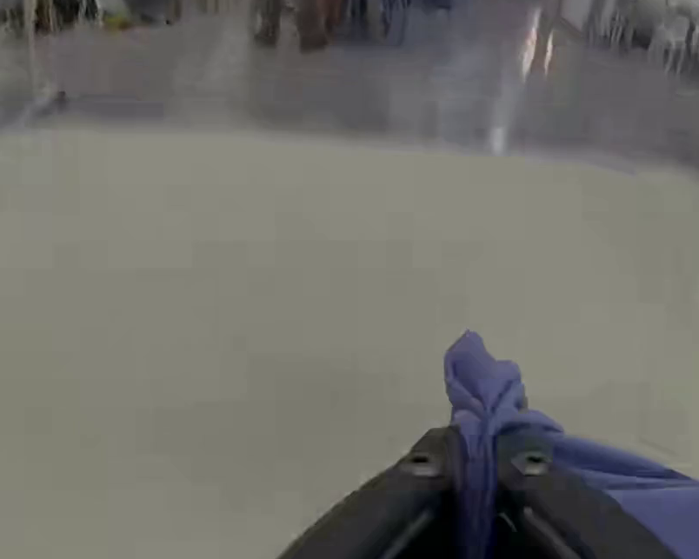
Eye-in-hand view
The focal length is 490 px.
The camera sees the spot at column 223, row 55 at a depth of 328.1 cm.
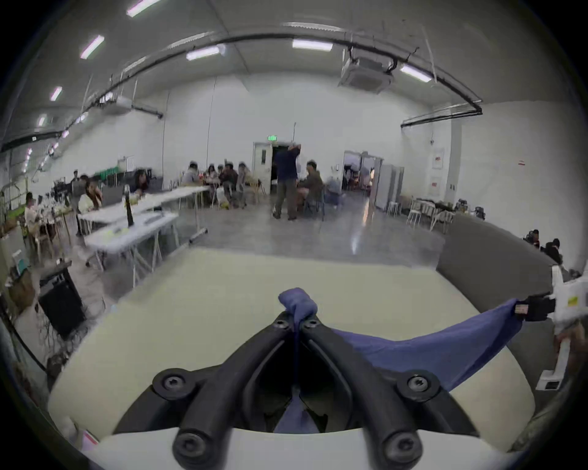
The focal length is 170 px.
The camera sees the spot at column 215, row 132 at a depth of 572.8 cm.
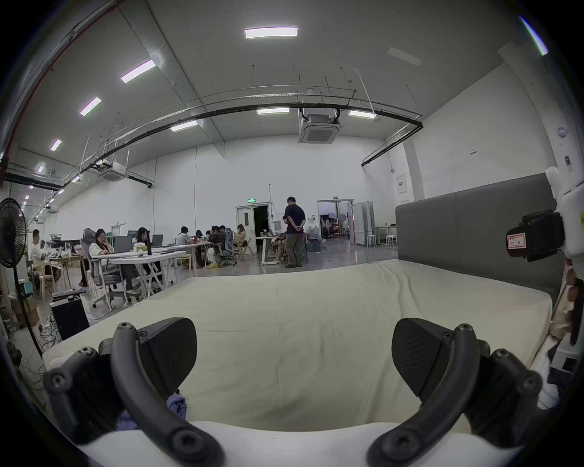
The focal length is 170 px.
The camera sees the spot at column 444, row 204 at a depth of 84.5 cm.
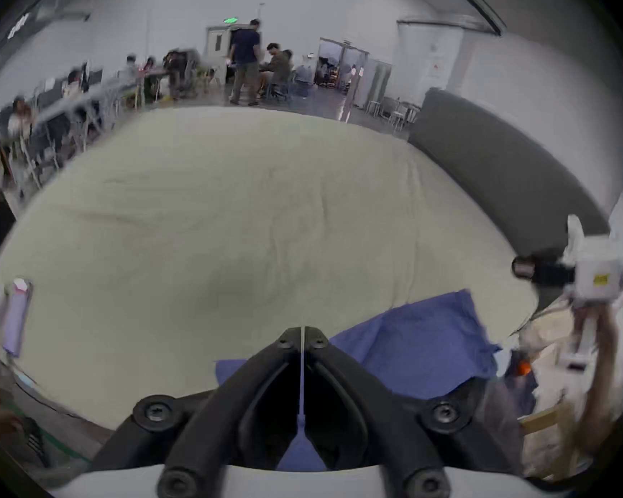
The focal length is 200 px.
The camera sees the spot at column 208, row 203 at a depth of 39.6 cm.
